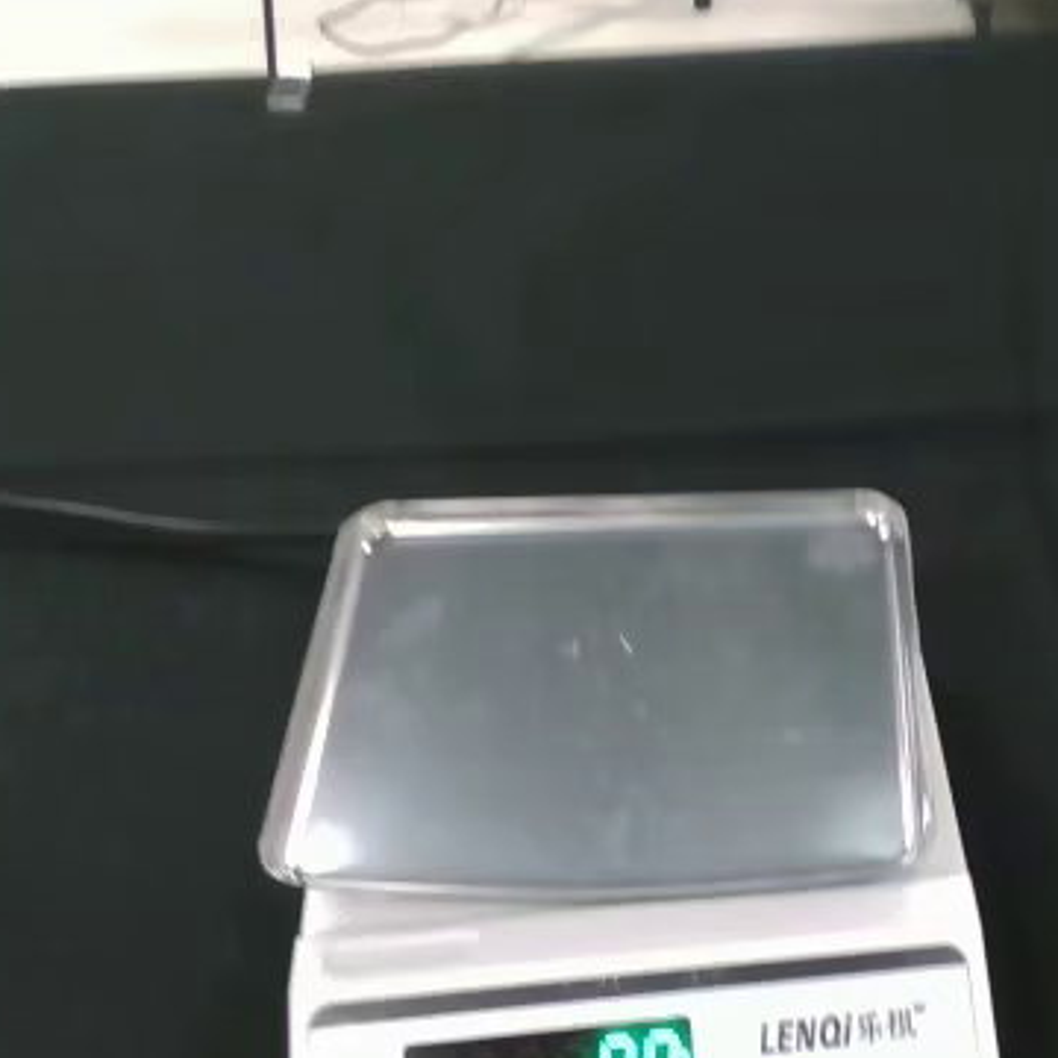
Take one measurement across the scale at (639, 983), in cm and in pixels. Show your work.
Real size ~ 18.0 cm
Edge pixels: (303, 904), (955, 835)
Apparent size = sqrt((955 - 303)**2 + (904 - 835)**2) = 656 px
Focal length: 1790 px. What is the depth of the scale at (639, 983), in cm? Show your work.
Distance = focal length * real size / apparent size = 1790 * 18.0 / 656 = 49.1 cm
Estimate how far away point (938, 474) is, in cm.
70.7
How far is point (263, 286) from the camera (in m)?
0.80
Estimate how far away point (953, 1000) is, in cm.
47.9
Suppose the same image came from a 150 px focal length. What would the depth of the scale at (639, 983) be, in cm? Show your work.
Distance = focal length * real size / apparent size = 150 * 18.0 / 656 = 4.1 cm
